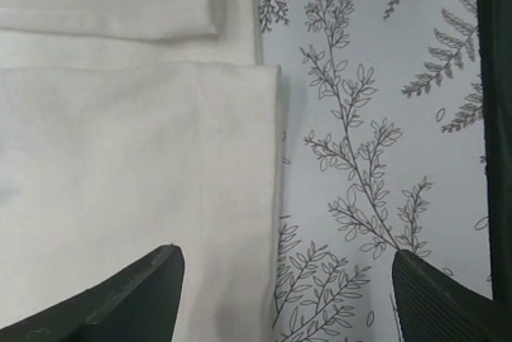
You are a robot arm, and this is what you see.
Input: The cloth seen at column 41, row 177: how far in front of the fingers, along the direction the hand points, in centimetres? A rough figure will do. Write numbers in words.
Output: four centimetres
Input: How far must I translate sideways so my jaws align with the cloth seen at column 41, row 177, in centimetres? A rough figure will do. Write numbers in words.
Output: left nine centimetres
